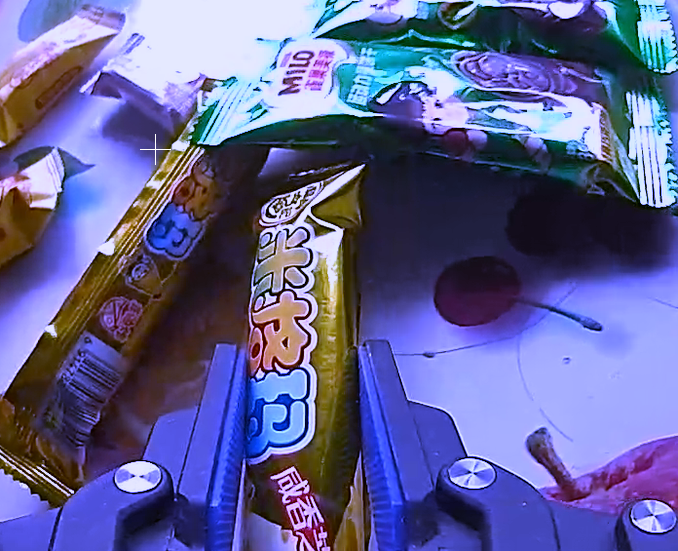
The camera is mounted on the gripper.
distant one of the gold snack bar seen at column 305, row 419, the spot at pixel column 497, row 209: the spot at pixel column 497, row 209
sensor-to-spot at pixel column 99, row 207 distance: 0.188 metres
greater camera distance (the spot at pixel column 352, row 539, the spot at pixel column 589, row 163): the spot at pixel column 589, row 163
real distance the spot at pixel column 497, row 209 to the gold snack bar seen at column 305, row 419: 0.077 metres
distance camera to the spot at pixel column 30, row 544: 0.068 metres
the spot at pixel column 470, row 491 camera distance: 0.079 metres
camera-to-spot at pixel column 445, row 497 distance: 0.080 metres
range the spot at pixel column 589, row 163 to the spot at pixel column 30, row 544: 0.137 metres
